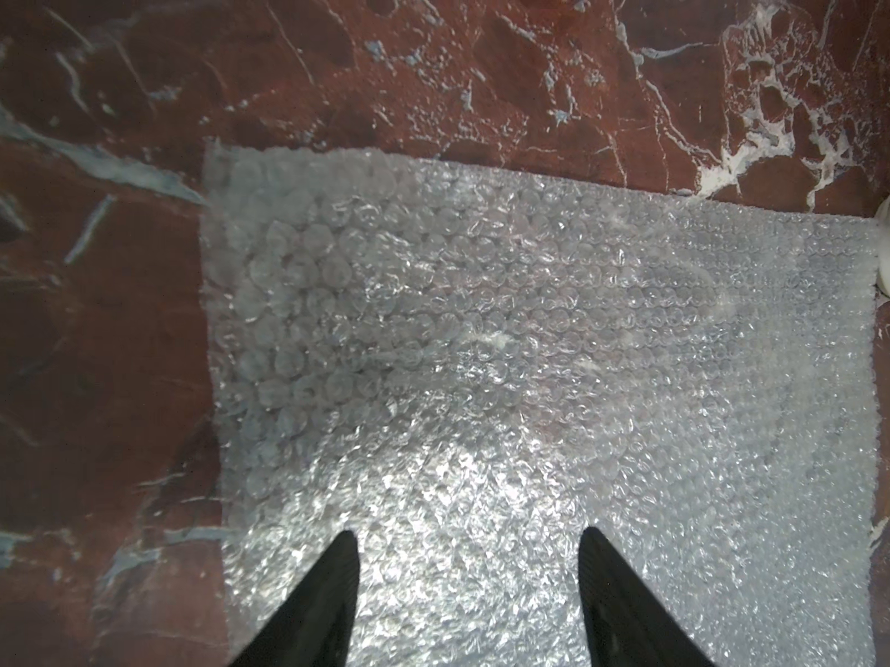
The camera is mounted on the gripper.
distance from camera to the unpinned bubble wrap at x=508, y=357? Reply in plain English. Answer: 16.0 cm or so.
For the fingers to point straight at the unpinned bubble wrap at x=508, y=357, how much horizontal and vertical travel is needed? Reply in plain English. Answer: Correction is 1.8 cm right and 0.7 cm up.
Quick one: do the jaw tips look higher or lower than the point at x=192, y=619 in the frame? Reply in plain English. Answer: The jaw tips are higher in the frame.
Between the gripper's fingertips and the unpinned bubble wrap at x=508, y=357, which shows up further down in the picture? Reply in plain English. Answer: The gripper's fingertips are further down in the picture.
